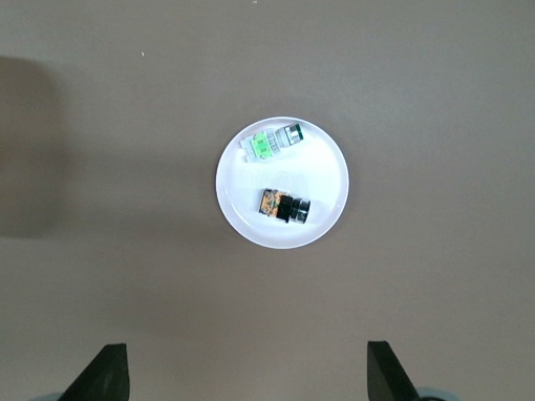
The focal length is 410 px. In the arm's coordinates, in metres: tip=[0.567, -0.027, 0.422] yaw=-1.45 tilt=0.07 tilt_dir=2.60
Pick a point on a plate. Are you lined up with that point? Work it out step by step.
Plate: at (309, 169)
Spot straight below the gripper: (275, 197)
Error right in the image ~ 0.049 m
Error up in the image ~ 0.035 m
Image right, in the arm's axes = (cos(yaw), sin(yaw)) = (cos(-1.45), sin(-1.45)) = (0.121, -0.993)
Image up, in the arm's axes = (-sin(yaw), cos(yaw)) = (0.993, 0.121)
Move = error right * image right + error up * image up = 0.049 * (0.121, -0.993) + 0.035 * (0.993, 0.121) = (0.041, -0.044) m
Target = tip + move = (0.567, -0.027) + (0.041, -0.044) = (0.608, -0.071) m
Distance to move = sqrt(0.041**2 + (-0.044)**2) = 0.060 m
Lined up (within 0.02 m)? 0.060 >= 0.02, so no
